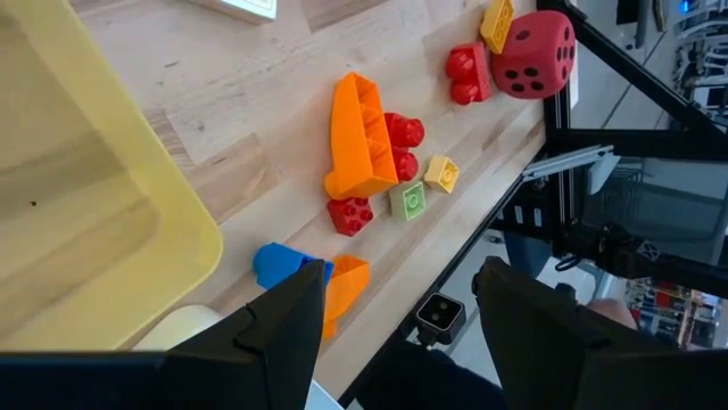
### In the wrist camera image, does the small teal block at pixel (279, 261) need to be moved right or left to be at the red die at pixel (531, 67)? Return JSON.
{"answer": "right"}

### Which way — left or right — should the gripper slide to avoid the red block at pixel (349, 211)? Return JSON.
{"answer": "right"}

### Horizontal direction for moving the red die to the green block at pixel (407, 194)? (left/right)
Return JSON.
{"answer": "left"}

